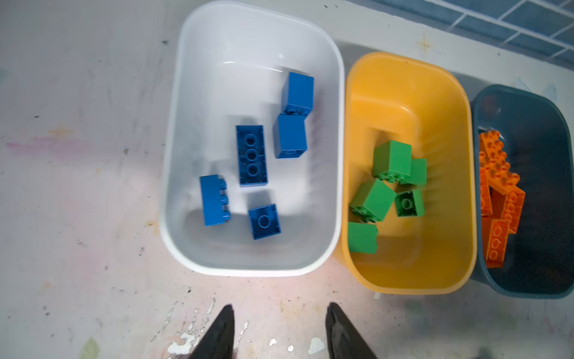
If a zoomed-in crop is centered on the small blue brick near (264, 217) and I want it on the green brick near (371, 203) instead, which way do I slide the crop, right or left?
Right
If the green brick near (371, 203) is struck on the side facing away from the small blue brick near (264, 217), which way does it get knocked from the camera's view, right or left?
Left
